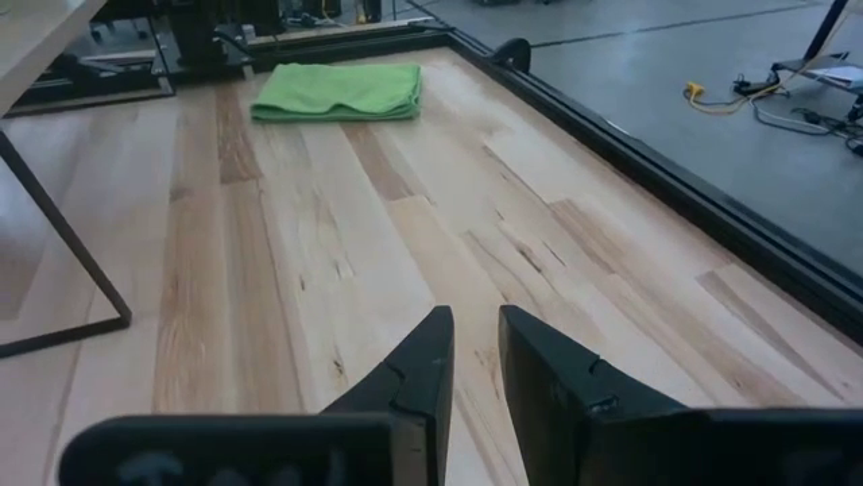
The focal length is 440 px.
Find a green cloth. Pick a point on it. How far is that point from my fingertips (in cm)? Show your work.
Where the fingertips would meet: pixel (475, 319), depth ≈ 10.9 cm
Green cloth: pixel (313, 92), depth ≈ 53.6 cm
Forward = object depth - fingertip depth = 53.6 - 10.9 = 42.7 cm
Right of the fingertips ≈ -15.7 cm
Down from the fingertips ≈ -20.6 cm
Distance = √(forward² + right² + down²) = √(42.7² + (-15.7)² + (-20.6)²) = 49.9 cm
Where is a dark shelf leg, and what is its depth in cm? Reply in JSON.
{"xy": [91, 330], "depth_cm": 27.8}
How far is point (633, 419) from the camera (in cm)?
4.8
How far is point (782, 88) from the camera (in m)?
2.655
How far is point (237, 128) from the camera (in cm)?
49.4
